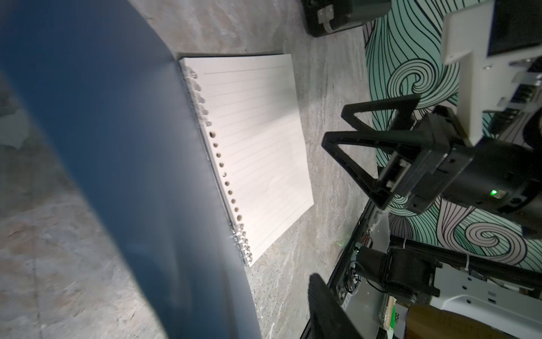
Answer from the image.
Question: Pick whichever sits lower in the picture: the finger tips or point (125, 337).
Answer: Point (125, 337)

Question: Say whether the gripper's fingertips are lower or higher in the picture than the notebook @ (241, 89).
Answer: Lower

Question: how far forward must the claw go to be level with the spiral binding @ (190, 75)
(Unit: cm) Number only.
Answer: 12.1

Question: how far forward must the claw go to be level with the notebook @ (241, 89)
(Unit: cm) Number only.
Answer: 15.5

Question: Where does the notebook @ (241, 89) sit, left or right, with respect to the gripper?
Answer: left

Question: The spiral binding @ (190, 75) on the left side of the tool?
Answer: Yep

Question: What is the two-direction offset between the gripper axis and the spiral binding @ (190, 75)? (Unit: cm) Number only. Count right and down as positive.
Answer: [-6.7, -8.4]

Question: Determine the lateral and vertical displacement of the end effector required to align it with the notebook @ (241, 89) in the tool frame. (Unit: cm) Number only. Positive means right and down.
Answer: [-2.8, -7.0]

